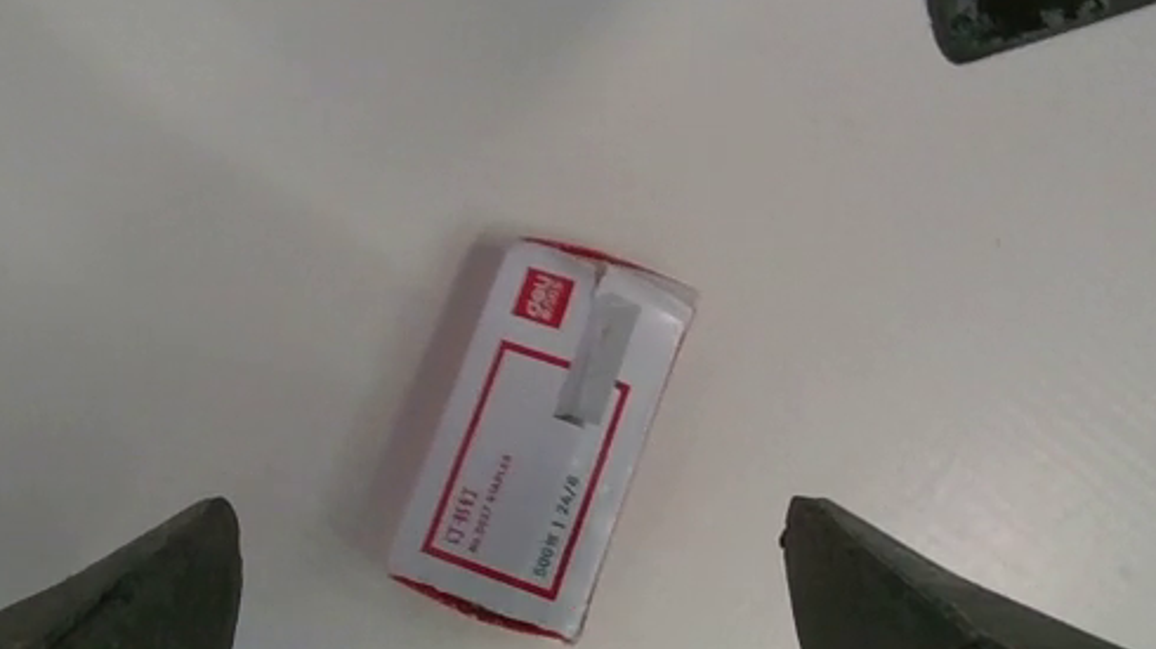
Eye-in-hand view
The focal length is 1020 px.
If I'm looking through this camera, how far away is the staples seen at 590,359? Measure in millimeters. approx. 194 mm
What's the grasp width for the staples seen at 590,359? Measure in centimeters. approx. 3.7 cm
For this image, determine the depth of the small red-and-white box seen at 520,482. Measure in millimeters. approx. 189 mm
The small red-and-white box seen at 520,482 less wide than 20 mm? nope
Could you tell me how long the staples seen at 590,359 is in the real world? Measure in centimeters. approx. 7.3 cm
